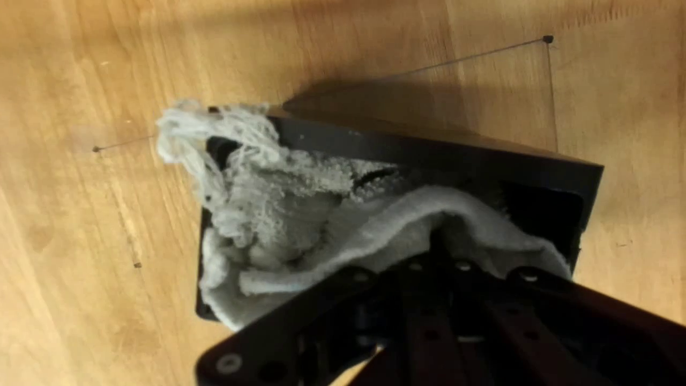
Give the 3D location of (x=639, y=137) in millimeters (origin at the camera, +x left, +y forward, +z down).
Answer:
(-192, 255, -37)

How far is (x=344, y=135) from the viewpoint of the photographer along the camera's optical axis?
129mm

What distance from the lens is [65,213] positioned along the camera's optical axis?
28.3 cm

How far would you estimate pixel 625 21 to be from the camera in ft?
0.790

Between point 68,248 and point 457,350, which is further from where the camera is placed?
point 68,248

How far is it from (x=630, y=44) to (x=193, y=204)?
30.2cm

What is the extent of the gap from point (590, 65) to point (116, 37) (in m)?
0.304

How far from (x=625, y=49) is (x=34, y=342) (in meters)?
0.468

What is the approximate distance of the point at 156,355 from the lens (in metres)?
0.306

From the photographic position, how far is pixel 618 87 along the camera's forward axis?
24.9cm

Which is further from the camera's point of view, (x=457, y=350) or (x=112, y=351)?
(x=112, y=351)

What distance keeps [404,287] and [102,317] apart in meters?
0.283

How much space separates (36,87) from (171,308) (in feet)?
0.585

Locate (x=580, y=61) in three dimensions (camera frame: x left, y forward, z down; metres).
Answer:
(-0.148, 0.247, -0.084)

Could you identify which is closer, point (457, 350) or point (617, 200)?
point (457, 350)

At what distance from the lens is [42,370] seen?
31.2 centimetres

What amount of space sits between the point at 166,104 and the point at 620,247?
0.324 meters

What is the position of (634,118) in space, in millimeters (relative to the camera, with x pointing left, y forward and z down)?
(-187, 253, -49)

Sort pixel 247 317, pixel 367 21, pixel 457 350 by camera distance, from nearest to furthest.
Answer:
pixel 457 350, pixel 247 317, pixel 367 21

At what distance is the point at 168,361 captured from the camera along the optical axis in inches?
12.08

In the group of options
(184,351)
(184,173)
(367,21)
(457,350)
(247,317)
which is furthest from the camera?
(184,351)

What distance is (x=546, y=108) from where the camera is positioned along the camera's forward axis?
25.4 cm

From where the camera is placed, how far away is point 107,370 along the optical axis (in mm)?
310
